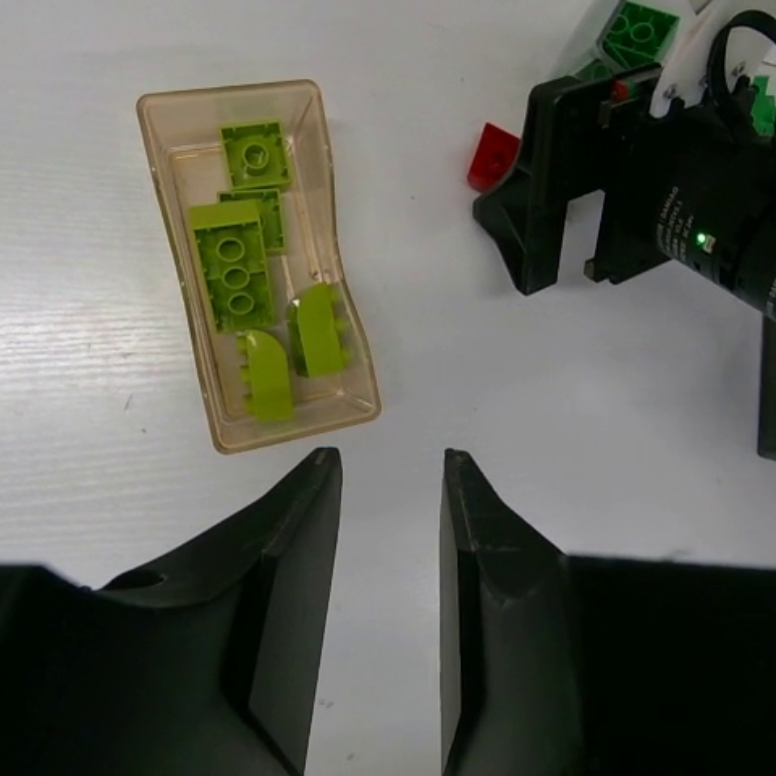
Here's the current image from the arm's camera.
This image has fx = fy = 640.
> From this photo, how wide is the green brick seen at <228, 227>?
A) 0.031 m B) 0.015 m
A
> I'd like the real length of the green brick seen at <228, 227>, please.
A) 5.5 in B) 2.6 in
B
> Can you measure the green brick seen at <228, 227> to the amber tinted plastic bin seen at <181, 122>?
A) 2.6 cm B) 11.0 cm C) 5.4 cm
C
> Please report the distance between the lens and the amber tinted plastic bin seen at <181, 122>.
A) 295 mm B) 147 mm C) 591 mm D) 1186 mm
A
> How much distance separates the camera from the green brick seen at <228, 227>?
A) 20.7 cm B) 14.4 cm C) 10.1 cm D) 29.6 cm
D
